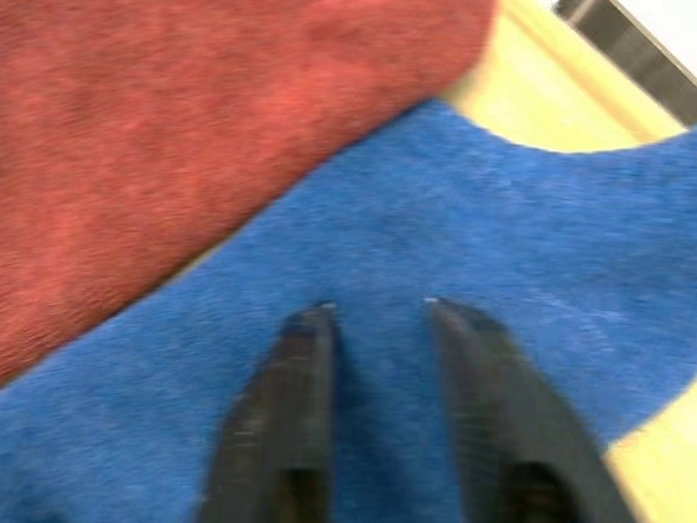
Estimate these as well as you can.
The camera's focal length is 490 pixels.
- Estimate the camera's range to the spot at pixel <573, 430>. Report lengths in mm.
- Roughly 65 mm.
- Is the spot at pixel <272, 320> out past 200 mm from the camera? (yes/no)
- No.
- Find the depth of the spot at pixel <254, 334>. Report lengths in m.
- Roughly 0.10 m.
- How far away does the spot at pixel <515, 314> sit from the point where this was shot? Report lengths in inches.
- Roughly 4 in.
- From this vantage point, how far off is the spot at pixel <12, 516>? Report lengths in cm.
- Roughly 8 cm.
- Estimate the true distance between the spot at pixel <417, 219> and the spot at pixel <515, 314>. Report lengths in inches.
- Roughly 1 in.
